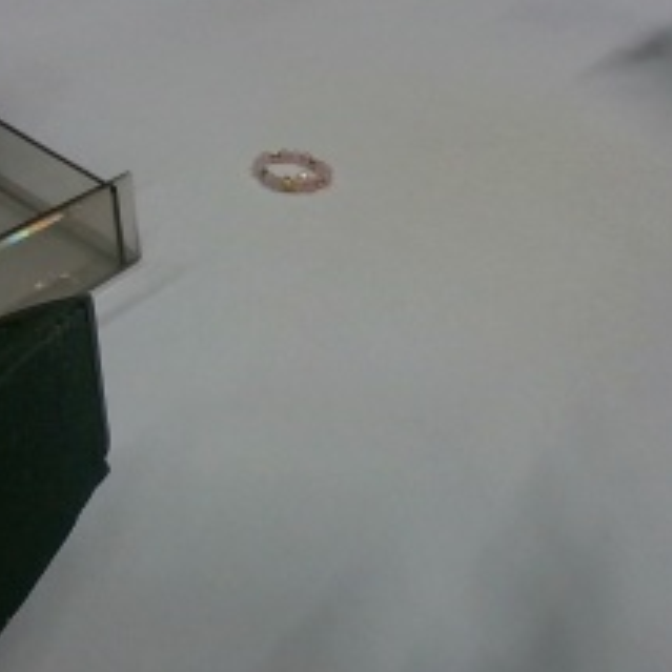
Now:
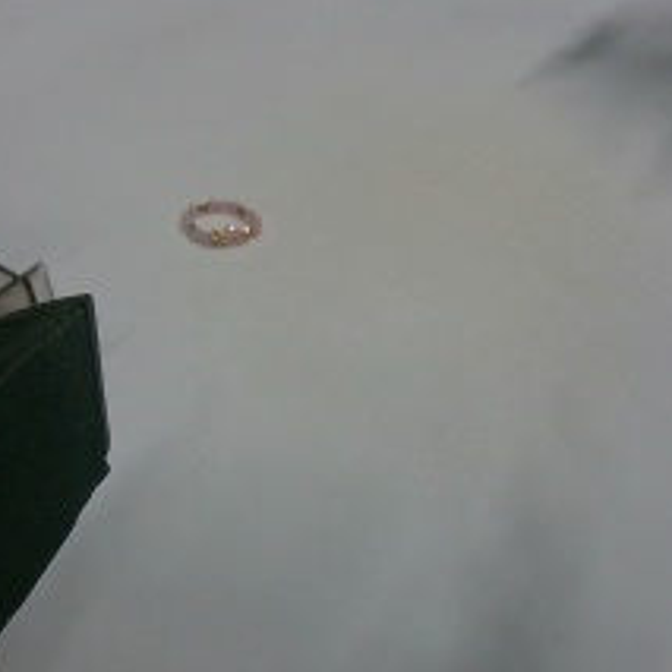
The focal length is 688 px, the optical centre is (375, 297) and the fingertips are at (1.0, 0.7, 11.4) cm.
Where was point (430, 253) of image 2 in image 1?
[492, 217]
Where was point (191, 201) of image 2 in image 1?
[264, 149]
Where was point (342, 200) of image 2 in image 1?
[408, 161]
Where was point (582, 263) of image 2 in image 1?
[640, 238]
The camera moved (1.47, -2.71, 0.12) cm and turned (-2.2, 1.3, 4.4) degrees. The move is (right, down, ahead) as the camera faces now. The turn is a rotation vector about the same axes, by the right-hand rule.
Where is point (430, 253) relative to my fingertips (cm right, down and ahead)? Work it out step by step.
In image 1: (492, 217)
Lens distortion: small
Without the rotation = (492, 217) rotated by (2.2, -1.3, -4.4) degrees = (469, 182)
Parallax in y = 182 - 253 = -71 px
Pixels from centre = 182 - 297 = -115 px
Depth = (focal length × move down - pixels from centre × move ahead) / parallax = (688 × (-2.71) - (-115) × 0.12) / (-71) = (-1864.48 - (-13.8)) / (-71) = -1850.68 / (-71) = 26.1 cm
Right of the camera = (x - centre x) × depth / focal length = (430 - 375) × 26.1 / 688 = 2.1 cm
Down from the camera = (y - centre y) × depth / focal length = (253 - 297) × 26.1 / 688 = -1.7 cm
Offset = (right, down, depth) - fingertips = (2.1, -1.7, 26.1) - (1.0, 0.7, 11.4) = (1.1, -2.4, 14.7) cm
Between the fingers? no
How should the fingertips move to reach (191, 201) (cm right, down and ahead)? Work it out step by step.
In image 1: (264, 149)
Lens distortion: small
Without the rotation = (264, 149) rotated by (2.2, -1.3, -4.4) degrees = (235, 130)
Parallax in y = 130 - 201 = -71 px
Pixels from centre = 130 - 297 = -167 px
Depth = (focal length × move down - pixels from centre × move ahead) / parallax = (688 × (-2.71) - (-167) × 0.12) / (-71) = (-1864.48 - (-20.04)) / (-71) = -1844.44 / (-71) = 26.0 cm
Right of the camera = (x - centre x) × depth / focal length = (191 - 375) × 26.0 / 688 = -7.0 cm
Down from the camera = (y - centre y) × depth / focal length = (201 - 297) × 26.0 / 688 = -3.6 cm
Offset = (right, down, depth) - fingertips = (-7.0, -3.6, 26.0) - (1.0, 0.7, 11.4) = (-8.0, -4.3, 14.6) cm
Between the fingers? no
